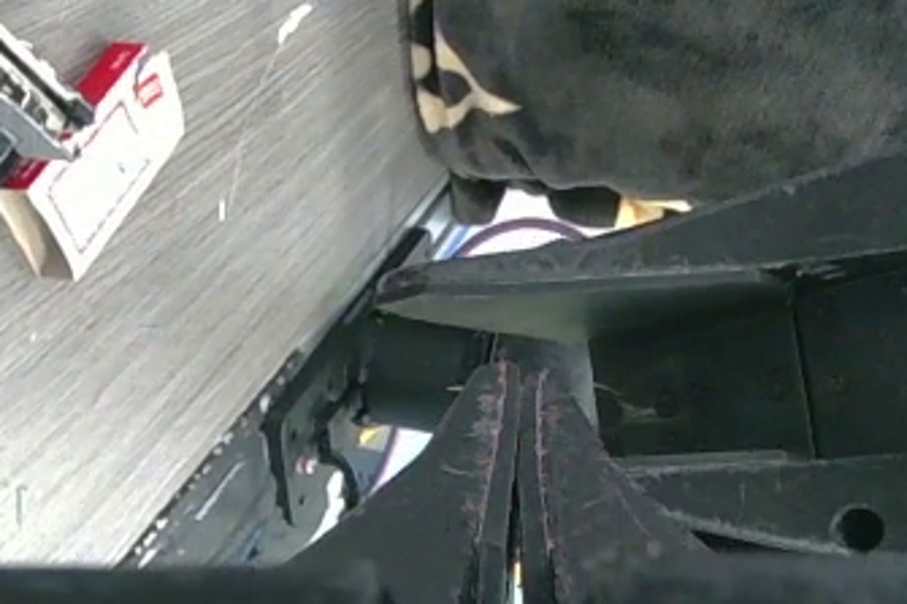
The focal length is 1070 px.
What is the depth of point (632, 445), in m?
0.226
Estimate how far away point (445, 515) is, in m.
0.090
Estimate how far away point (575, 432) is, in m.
0.114
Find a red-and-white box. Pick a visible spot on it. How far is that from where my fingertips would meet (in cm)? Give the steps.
Where the fingertips would meet: at (513, 384), depth ≈ 14.9 cm
Red-and-white box: at (60, 207), depth ≈ 30.1 cm
Forward = object depth - fingertip depth = 30.1 - 14.9 = 15.2 cm
Right of the fingertips ≈ -13.1 cm
Down from the fingertips ≈ -3.3 cm
Straight-line distance = √(forward² + right² + down²) = √(15.2² + (-13.1)² + (-3.3)²) = 20.3 cm
